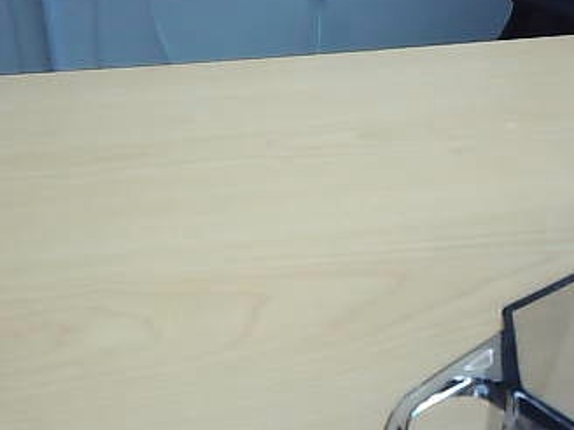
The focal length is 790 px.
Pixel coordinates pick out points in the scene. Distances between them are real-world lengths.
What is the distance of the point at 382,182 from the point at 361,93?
164mm

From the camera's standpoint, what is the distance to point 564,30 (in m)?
1.401

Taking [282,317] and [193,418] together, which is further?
[282,317]

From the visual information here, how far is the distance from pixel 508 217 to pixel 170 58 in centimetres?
151.6

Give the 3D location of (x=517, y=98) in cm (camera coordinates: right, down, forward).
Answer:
(17.9, -9.0, 63.4)

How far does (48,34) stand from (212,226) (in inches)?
58.24

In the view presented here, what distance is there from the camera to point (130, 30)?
183.3 centimetres

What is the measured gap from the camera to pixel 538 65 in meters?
0.706

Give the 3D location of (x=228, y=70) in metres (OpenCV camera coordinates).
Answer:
(-0.050, -0.123, 0.697)

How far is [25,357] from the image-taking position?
0.344 m

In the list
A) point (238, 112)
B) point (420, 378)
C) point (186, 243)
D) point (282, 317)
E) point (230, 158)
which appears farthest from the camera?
point (238, 112)

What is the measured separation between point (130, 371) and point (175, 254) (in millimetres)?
99

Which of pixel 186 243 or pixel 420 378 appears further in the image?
pixel 186 243

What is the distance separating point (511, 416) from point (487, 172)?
0.363 meters

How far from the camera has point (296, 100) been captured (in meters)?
0.630

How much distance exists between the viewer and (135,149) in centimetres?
54.6

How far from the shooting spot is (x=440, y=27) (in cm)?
198.2

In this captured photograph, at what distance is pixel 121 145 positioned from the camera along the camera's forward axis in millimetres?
552

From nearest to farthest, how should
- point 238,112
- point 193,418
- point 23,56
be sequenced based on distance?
point 193,418
point 238,112
point 23,56

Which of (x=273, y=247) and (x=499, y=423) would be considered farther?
(x=273, y=247)

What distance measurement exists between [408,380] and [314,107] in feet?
1.068

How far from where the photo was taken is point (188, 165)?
525mm

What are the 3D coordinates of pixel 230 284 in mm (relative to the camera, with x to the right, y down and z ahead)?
(-29, 35, 397)
